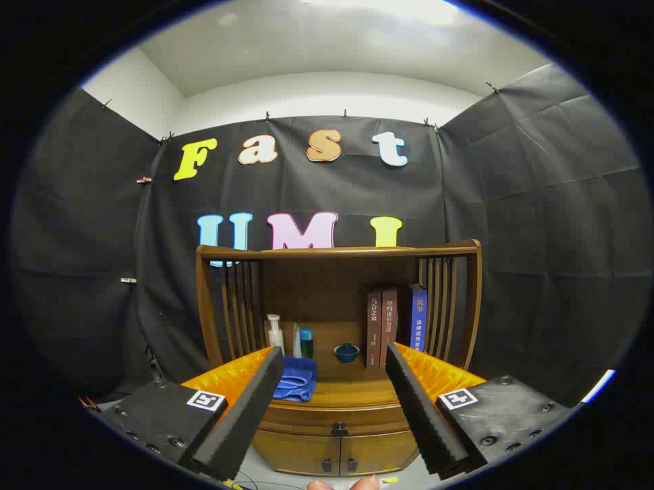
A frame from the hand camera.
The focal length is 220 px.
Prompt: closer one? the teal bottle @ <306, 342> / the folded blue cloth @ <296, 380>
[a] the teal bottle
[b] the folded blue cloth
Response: b

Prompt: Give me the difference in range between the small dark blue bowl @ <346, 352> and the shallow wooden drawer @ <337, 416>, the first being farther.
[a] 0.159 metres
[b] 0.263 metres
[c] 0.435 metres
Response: b

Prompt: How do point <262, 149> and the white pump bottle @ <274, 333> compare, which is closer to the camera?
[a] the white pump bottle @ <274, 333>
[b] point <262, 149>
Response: a

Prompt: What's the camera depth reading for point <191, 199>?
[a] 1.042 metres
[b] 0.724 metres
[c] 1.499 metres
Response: a

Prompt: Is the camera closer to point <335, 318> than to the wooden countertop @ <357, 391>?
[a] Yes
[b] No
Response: b

